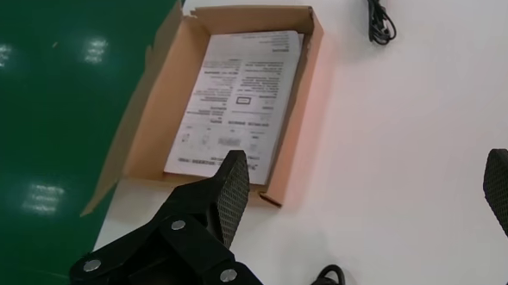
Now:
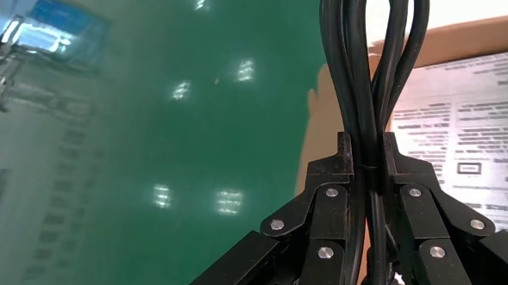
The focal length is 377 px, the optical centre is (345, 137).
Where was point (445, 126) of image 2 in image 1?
[235, 73]
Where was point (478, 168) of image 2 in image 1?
[248, 100]
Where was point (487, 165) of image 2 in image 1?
[254, 99]
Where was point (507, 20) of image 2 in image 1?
[276, 8]
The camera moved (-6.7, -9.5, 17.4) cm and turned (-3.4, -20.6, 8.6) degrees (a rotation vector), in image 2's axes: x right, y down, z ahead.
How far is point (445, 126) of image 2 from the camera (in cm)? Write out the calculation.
In image 1: (235, 73)
Lens distortion: small
Corrected for the turn = (235, 73) rotated by (3.4, 20.6, -8.6) degrees = (363, 59)
Parallax in x = 363 − 445 = -82 px
Pixels from centre = 363 − 345 = 18 px
Depth = (focal length × move right − pixels from centre × move ahead) ÷ parallax = (377 × (-6.7) − 18 × 17.4) ÷ (-82) = (-2525.9 − 313.2) ÷ (-82) = -2839.1 ÷ (-82) = 34.6 cm
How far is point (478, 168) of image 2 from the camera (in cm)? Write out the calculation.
In image 1: (248, 100)
Lens distortion: small
Corrected for the turn = (248, 100) rotated by (3.4, 20.6, -8.6) degrees = (379, 83)
Parallax in x = 379 − 478 = -99 px
Pixels from centre = 379 − 345 = 34 px
Depth = (focal length × move right − pixels from centre × move ahead) ÷ parallax = (377 × (-6.7) − 34 × 17.4) ÷ (-99) = (-2525.9 − 591.6) ÷ (-99) = -3117.5 ÷ (-99) = 31.5 cm
